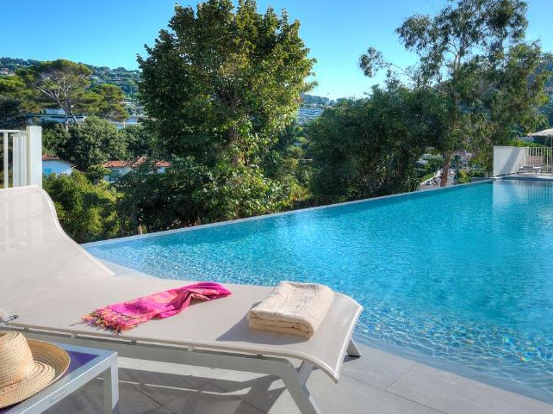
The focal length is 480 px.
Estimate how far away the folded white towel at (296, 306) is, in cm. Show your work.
Edges: (250, 309), (323, 321)
Physical size ≈ 31.5 cm
Apparent size = √((323 − 250)² + (321 − 309)²) = 74 px
Depth = focal length × physical size ÷ apparent size = 480 × 31.5 ÷ 74 = 204.3 cm
